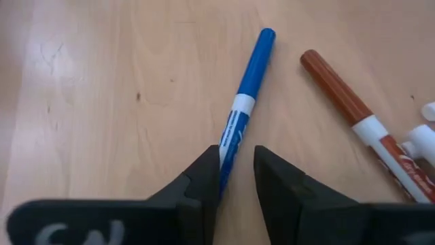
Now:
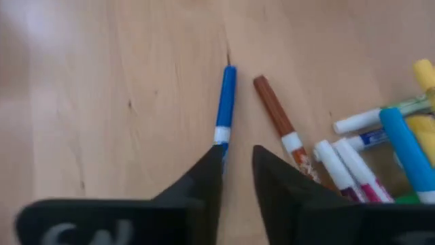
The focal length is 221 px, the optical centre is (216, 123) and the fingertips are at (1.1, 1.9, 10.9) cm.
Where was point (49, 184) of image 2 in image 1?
[25, 196]
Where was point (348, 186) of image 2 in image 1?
out of view
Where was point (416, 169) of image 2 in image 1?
out of view
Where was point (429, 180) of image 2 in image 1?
out of view
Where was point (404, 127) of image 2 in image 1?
out of view
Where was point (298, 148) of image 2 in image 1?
[384, 135]
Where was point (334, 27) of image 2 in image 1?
out of view
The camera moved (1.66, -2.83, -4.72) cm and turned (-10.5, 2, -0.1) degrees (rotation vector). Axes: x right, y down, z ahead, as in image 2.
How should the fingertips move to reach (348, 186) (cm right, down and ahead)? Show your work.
In image 1: out of view, so can't triangulate
Depth by eye ≈ 13.1 cm
Right of the camera = (x − centre x) × depth / focal length = (348 − 216) × 13.1 / 221 = 7.8 cm
Down from the camera = (y − centre y) × depth / focal length = (186 − 123) × 13.1 / 221 = 3.7 cm
Offset = (right, down, depth) − fingertips = (7.8, 3.7, 13.1) − (1.1, 1.9, 10.9) = (6.7, 1.8, 2.2) cm
Would the fingertips close on that exact spot? no
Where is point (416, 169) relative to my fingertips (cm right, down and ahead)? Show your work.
In image 1: out of view, so can't triangulate
Depth by eye ≈ 12.0 cm
Right of the camera ≈ 11.0 cm
Down from the camera ≈ 2.6 cm
Offset = (right, down, depth) − fingertips = (11.0, 2.6, 12.0) − (1.1, 1.9, 10.9) = (9.9, 0.7, 1.1) cm
Would the fingertips close on that exact spot? no
